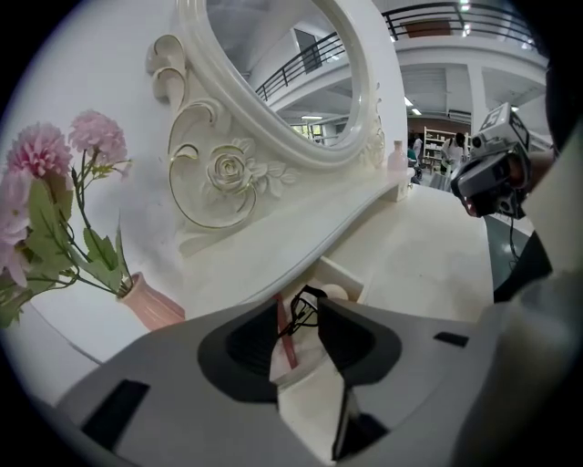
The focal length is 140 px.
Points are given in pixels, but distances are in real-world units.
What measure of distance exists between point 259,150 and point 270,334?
9.24 inches

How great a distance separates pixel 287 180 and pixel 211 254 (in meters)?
0.184

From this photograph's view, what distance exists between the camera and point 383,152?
427 millimetres

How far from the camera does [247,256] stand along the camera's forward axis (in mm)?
171

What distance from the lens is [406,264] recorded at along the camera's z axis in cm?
20.7

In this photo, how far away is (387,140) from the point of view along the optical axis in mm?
466

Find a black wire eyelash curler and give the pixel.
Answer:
[301,307]

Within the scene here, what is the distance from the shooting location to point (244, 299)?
0.119 m

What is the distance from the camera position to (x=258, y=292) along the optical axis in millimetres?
124

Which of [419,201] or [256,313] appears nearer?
[256,313]

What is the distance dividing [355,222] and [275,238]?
0.823ft

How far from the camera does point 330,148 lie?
0.893ft

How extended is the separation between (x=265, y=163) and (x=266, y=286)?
0.189 metres

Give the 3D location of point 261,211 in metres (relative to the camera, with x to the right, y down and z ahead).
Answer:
(-0.056, -0.038, 0.237)

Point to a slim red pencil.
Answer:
(287, 337)

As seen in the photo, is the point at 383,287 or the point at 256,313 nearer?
the point at 256,313

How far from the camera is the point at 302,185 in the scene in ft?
0.906

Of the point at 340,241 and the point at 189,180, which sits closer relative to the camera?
the point at 189,180

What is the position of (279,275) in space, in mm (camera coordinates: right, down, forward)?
(-15, 43, 136)

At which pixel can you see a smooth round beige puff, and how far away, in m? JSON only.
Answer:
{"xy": [336, 293], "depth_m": 0.138}
